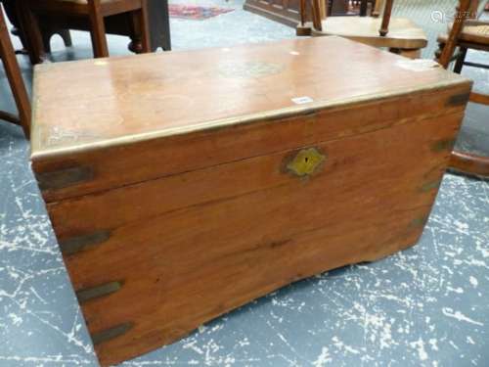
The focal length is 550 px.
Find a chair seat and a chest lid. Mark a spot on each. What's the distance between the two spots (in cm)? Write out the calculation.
Chair seat: pixel (371, 31), depth ~ 200.7 cm
Chest lid: pixel (199, 105), depth ~ 110.5 cm
Difference across the image ~ 67.7 cm
Depth difference = 200.7 - 110.5 = 90.2 cm
Straight-line distance = sqrt(difference across the image**2 + depth difference**2) = sqrt(67.7**2 + 90.2**2) = 112.8 cm
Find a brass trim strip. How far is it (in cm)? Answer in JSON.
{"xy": [249, 117], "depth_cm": 104.7}
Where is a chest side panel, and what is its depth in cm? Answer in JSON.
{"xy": [230, 142], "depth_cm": 104.7}
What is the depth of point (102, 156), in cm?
95.4
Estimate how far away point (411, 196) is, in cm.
140.9
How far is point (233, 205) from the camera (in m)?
1.14
